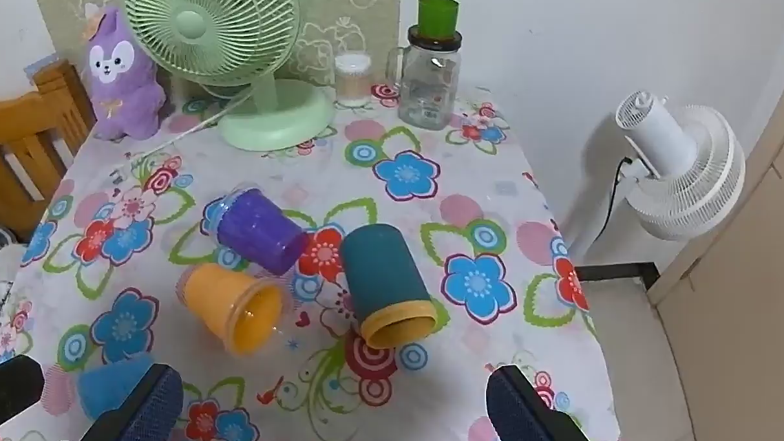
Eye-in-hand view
To find the white fan in the image after spotting the purple cup at (256, 229), should I look left or right?
Answer: right
If you extend the line from the orange cup at (238, 306) through the white fan beyond the white fan, does it keep heading left or right horizontally?
Answer: right
Suppose scene points in front of the lens get negative z values. Which object's z is the maximum of the two, the white fan or the orange cup at (238, 306)?
Answer: the orange cup
Counting pixel columns from the left edge, does the purple cup at (256, 229) come after the middle column?
Answer: no
In a top-to-bottom list of what's in the photo, would the purple cup at (256, 229) be placed after the orange cup at (238, 306)?
Answer: no
Starting at the camera, which would the arm touch after the shorter straight move, the orange cup at (238, 306) or the white fan?
Answer: the orange cup
